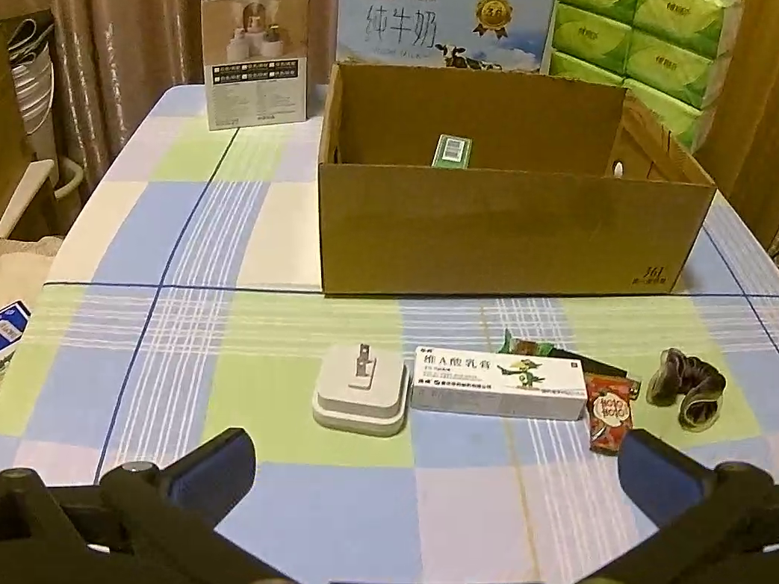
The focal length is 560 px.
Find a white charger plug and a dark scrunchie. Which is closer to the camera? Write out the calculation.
White charger plug: pixel (361, 393), depth ≈ 36.6 cm
Dark scrunchie: pixel (691, 385), depth ≈ 41.2 cm
Comparison: 36.6 < 41.2
Closer: white charger plug
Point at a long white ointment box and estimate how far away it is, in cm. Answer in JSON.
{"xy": [500, 382], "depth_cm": 38.8}
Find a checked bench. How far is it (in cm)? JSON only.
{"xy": [101, 346], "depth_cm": 39.5}
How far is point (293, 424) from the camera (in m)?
0.373
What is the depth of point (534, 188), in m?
0.413
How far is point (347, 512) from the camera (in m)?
0.328
